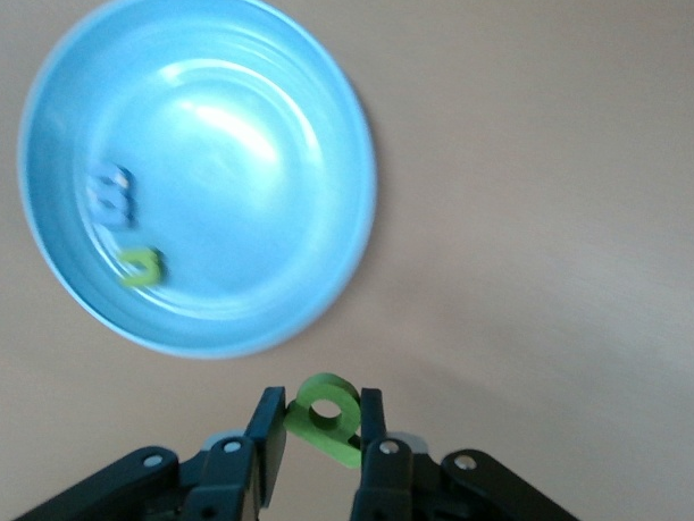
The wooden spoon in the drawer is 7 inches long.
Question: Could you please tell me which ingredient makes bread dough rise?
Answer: Yeast

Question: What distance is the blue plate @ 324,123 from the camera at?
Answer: 246 mm

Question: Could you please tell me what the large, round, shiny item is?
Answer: A blue plate

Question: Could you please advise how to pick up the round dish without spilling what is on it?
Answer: Grip the rim and keep it level

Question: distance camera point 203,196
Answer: 263 mm

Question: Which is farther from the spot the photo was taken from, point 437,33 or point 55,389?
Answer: point 55,389

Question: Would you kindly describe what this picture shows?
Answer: A black gripper holds a green letter-shaped piece near a blue plate that has a blue piece and a green piece on it.

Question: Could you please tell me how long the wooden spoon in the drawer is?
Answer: 7 inches

